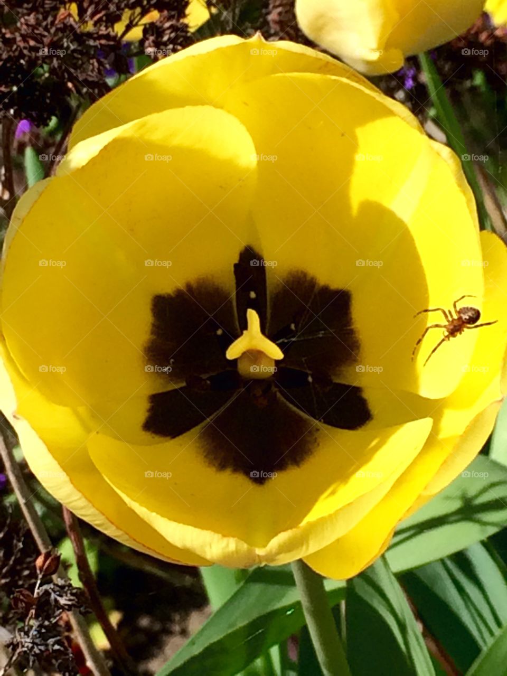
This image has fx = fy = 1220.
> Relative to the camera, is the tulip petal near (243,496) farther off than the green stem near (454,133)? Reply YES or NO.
NO
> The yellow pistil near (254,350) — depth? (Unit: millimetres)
Estimated at 208 millimetres.
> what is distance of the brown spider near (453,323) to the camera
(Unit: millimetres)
Estimated at 186 millimetres.
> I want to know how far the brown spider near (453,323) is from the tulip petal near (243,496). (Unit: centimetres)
Looks like 4.3 centimetres.
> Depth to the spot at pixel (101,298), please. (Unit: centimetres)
Looks like 19.9 centimetres.
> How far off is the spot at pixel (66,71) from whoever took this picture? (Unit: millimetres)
217 millimetres or so.
